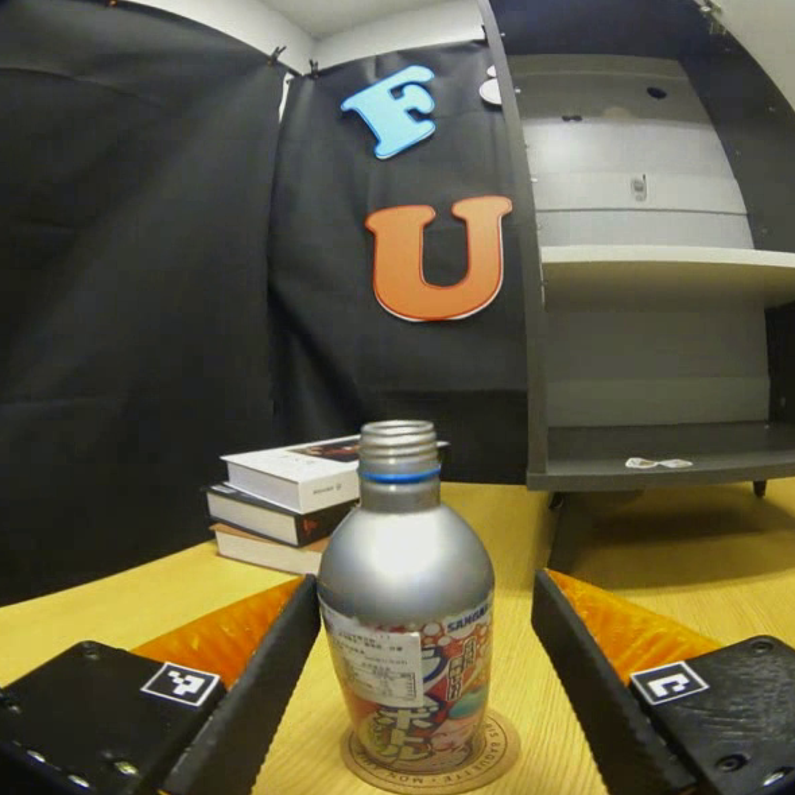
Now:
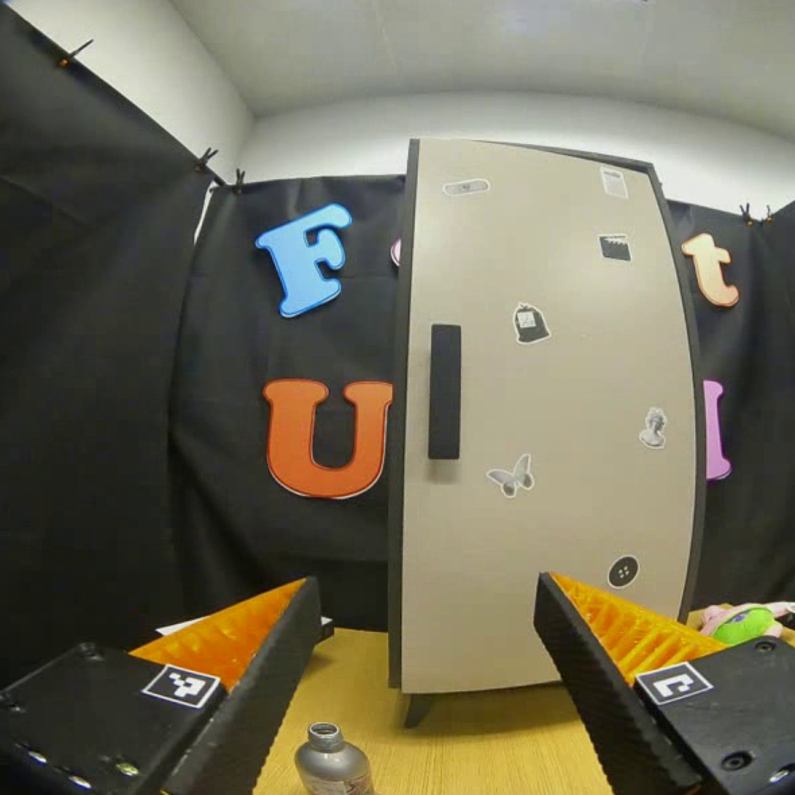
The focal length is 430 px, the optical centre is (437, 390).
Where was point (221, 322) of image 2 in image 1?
[316, 175]
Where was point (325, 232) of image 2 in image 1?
[409, 87]
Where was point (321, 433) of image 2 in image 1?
[431, 252]
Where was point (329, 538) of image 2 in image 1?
[448, 367]
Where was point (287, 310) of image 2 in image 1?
[382, 152]
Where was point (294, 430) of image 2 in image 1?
[401, 254]
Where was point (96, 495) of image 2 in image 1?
[183, 345]
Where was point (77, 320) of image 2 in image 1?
[162, 182]
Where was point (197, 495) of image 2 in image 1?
[299, 343]
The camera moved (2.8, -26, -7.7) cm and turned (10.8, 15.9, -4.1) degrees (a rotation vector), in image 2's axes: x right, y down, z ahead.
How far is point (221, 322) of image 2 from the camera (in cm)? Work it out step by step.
Match in image 1: (316, 175)
Lens distortion: too large to triangulate
Estimated depth: about 95.5 cm
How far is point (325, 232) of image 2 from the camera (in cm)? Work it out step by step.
Match in image 1: (409, 87)
Lens distortion: too large to triangulate
Estimated depth: about 104.8 cm
